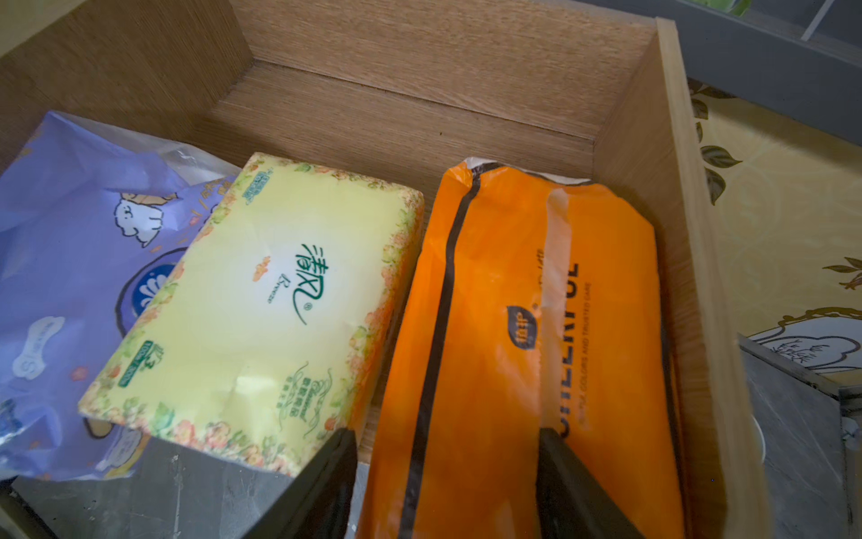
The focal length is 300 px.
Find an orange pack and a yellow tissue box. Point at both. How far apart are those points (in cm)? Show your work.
Orange pack: pixel (534, 302), depth ~ 10.7 cm
Yellow tissue box: pixel (244, 365), depth ~ 10.7 cm
Gap across the image ~ 10.5 cm
Depth gap = 10.7 - 10.7 = 0.0 cm
Total distance = sqrt(gap across the image**2 + depth gap**2) = sqrt(10.5**2 + 0.0**2) = 10.5 cm
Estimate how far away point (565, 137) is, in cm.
24.9
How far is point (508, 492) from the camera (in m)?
0.08
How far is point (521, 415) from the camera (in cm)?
9.1
